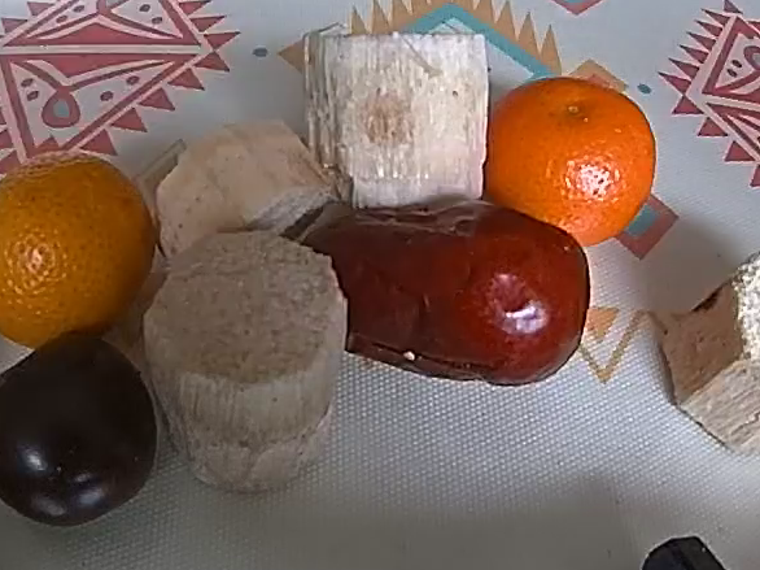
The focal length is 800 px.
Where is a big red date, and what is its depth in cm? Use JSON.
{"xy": [470, 288], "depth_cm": 11.3}
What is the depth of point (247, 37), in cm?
19.0
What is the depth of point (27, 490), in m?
0.104
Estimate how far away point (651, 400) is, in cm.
13.0
